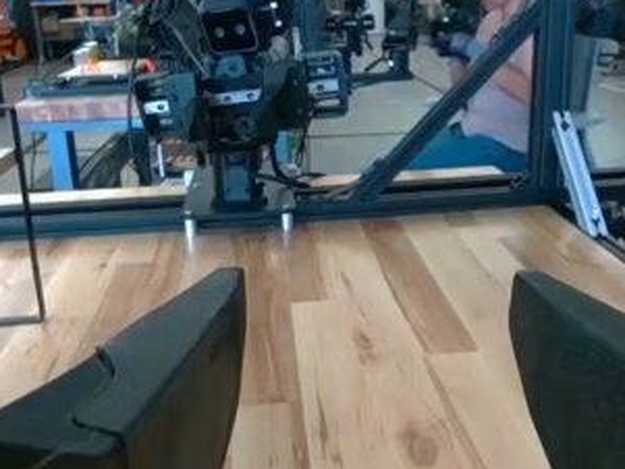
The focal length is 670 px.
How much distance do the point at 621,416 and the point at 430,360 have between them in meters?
0.41

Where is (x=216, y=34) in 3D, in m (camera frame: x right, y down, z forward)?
(-0.089, -0.188, 0.620)

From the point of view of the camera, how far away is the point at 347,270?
2.072ft

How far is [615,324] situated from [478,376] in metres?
0.39

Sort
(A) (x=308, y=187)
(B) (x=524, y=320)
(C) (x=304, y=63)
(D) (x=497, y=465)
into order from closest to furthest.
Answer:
1. (B) (x=524, y=320)
2. (D) (x=497, y=465)
3. (C) (x=304, y=63)
4. (A) (x=308, y=187)

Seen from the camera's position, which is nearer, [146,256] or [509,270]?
[509,270]

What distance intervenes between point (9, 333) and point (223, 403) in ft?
1.68

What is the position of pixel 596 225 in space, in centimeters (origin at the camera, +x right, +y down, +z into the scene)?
(29.7, -1.0, 69.3)

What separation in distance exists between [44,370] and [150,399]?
0.47 metres

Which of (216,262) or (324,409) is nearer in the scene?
(324,409)

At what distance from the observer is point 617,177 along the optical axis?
2.651ft

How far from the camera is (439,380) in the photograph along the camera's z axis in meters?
0.46

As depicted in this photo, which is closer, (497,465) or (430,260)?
(497,465)

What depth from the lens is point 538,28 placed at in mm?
714

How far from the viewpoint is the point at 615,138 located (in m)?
3.91

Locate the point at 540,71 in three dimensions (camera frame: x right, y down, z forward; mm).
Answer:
(255, -182, 731)

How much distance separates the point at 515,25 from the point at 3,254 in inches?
23.46

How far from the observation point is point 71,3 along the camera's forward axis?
4.45 m

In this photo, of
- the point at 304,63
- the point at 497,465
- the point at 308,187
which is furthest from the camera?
the point at 308,187

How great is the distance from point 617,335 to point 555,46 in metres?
0.71

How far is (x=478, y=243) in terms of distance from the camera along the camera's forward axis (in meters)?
0.69

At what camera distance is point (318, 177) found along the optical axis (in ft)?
2.69

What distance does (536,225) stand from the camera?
2.371 ft
